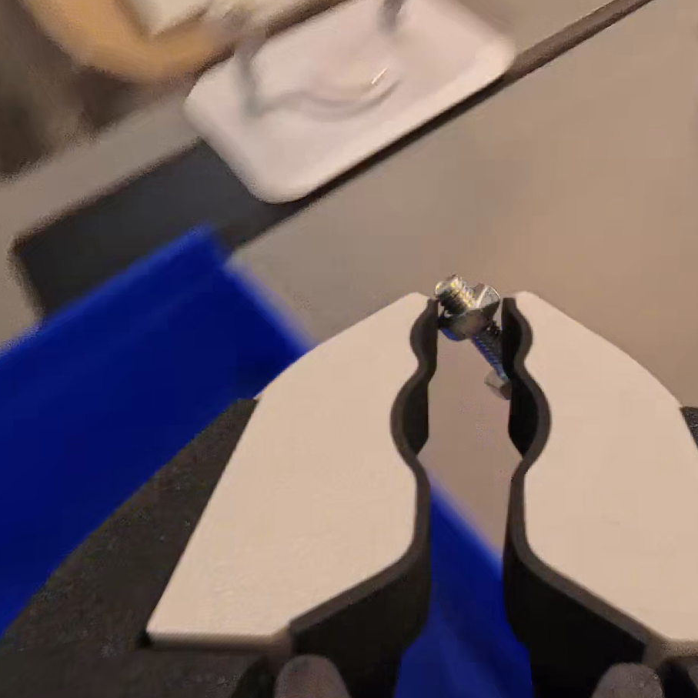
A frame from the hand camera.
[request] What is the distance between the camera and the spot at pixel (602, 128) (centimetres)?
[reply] Approximately 42.1 centimetres.
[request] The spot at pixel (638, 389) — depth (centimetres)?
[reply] I'd estimate 9.1 centimetres.
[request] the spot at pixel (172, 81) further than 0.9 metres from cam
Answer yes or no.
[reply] yes
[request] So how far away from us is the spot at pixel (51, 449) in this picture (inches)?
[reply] Somewhere near 13.5 inches.
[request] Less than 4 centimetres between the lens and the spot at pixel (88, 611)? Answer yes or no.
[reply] no
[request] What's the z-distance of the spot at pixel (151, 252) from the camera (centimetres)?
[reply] Somewhere near 46.1 centimetres.
